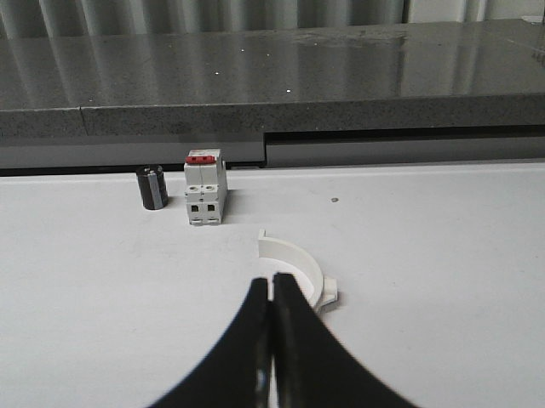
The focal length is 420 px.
Question: For this image, determine the depth of the spot at (516,354). Round it. Tell me briefly.
Answer: Estimated at 30 centimeters.

Question: For this image, determine the depth of the spot at (153,287). Round it. Tell me briefly.
Answer: Estimated at 38 centimeters.

Question: For this image, determine the depth of the spot at (100,261). Round it. Tell me briefly.
Answer: Estimated at 42 centimeters.

Question: For this image, determine the depth of the spot at (141,247). Round it. Tell me briefly.
Answer: Estimated at 43 centimeters.

